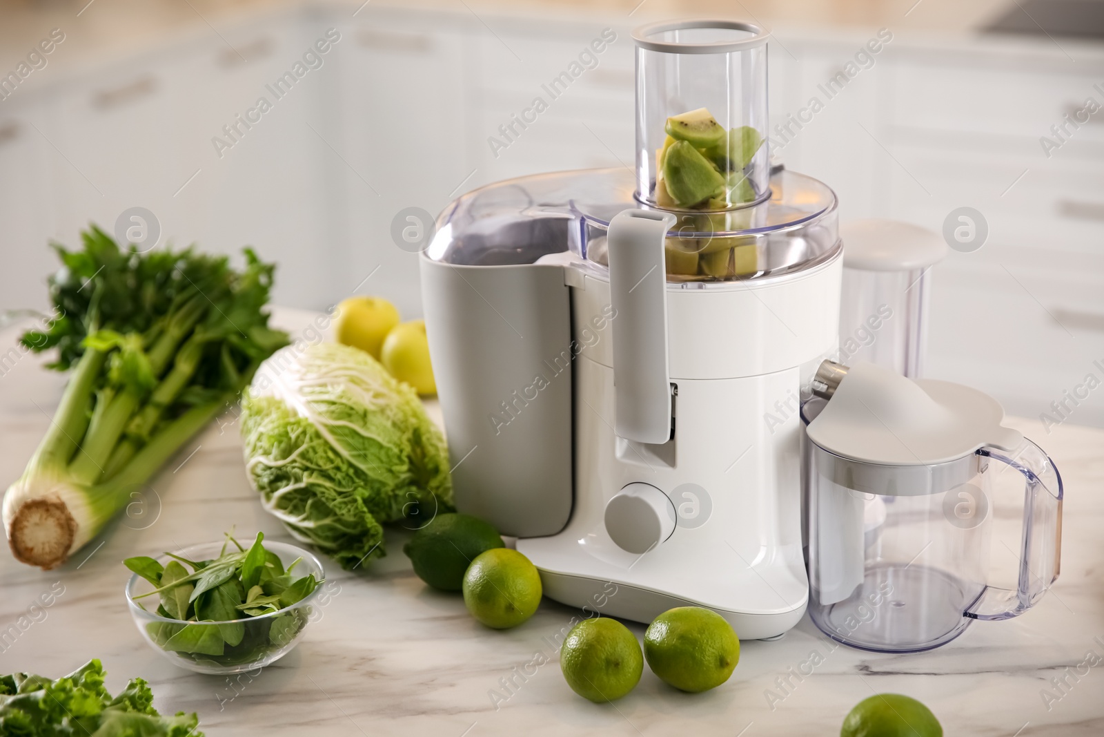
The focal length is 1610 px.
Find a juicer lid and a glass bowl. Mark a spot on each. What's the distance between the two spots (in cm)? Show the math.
Juicer lid: pixel (607, 195), depth ≈ 115.3 cm
Glass bowl: pixel (257, 629), depth ≈ 105.2 cm
Offset in the image plane ≈ 37.6 cm
Depth offset = 115.3 - 105.2 = 10.1 cm
Straight-line distance = √(offset in the image plane² + depth offset²) = √(37.6² + 10.1²) = 38.9 cm
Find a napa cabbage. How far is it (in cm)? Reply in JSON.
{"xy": [342, 449], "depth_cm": 120.4}
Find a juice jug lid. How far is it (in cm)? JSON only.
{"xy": [909, 419], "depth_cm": 105.8}
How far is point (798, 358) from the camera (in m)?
1.09
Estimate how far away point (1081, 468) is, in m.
1.29
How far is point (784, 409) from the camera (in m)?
1.10
